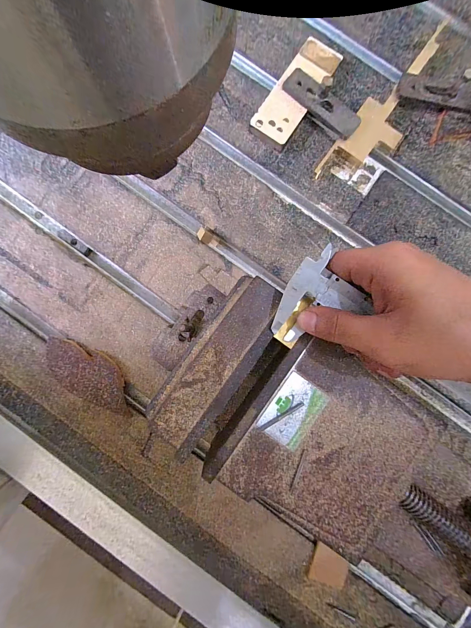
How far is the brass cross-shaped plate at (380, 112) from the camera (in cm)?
33.7
